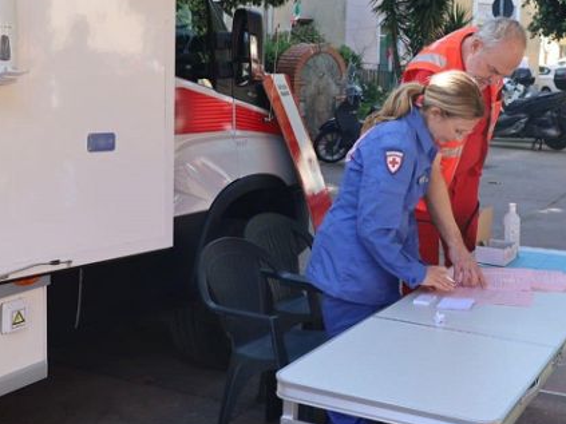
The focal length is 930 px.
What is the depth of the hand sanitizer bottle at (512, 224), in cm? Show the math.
Endpoints: (514, 202), (514, 245)
True size ≈ 19.5 cm
Size in pixels = 245 - 202 = 43 px
Distance from the camera = focal length * true size / size in pixels = 930 * 19.5 / 43 = 421.7 cm
